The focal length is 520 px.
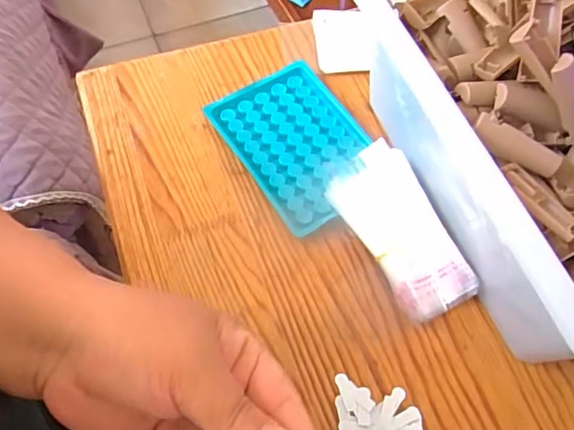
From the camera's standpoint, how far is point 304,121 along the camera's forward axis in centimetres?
40.7

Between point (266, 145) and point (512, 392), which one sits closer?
point (512, 392)

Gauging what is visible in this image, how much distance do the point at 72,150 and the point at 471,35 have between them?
1.564 feet

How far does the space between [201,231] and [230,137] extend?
79 mm

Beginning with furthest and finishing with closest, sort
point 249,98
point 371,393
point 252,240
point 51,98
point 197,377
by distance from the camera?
point 51,98 > point 249,98 > point 252,240 > point 371,393 > point 197,377

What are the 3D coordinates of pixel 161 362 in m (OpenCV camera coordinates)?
(-0.051, 0.060, 0.211)

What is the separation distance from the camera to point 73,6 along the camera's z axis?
1410 millimetres

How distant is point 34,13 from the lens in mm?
783

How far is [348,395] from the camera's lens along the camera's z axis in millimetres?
317

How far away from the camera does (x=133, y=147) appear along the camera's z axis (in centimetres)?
39.8

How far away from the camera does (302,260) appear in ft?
1.170

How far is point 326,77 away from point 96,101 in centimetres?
18.7

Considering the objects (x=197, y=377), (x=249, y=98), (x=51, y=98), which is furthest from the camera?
(x=51, y=98)

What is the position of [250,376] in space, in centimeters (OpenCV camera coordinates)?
(-1.6, 7.3, 23.5)

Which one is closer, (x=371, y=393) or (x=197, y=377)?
(x=197, y=377)

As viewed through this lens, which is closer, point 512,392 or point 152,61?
point 512,392

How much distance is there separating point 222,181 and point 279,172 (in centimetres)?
4.2

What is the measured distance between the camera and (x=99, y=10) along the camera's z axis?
1.390 meters

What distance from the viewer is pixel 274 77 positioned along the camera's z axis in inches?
16.62

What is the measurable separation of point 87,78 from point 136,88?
4.3 centimetres

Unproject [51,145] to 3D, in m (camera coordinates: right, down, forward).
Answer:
(-0.270, -0.079, 0.599)

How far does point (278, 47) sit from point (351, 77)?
6.8cm

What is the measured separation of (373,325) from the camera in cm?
33.8
